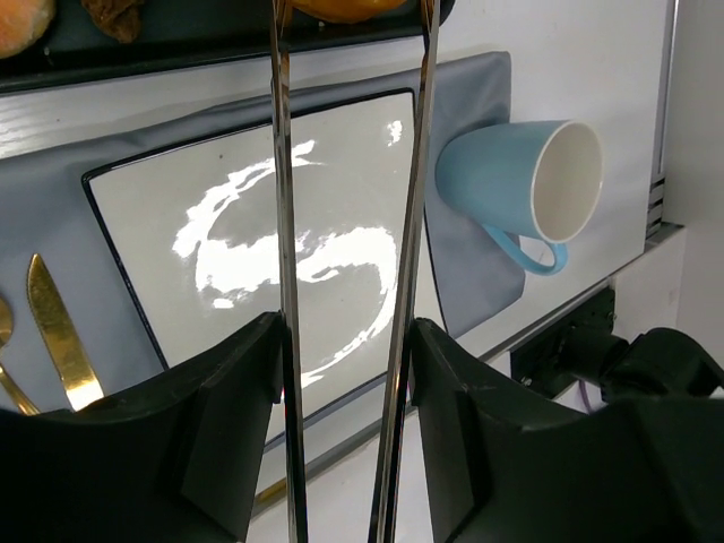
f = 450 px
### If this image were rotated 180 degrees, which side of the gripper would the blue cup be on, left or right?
Left

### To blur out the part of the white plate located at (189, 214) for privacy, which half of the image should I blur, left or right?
Left

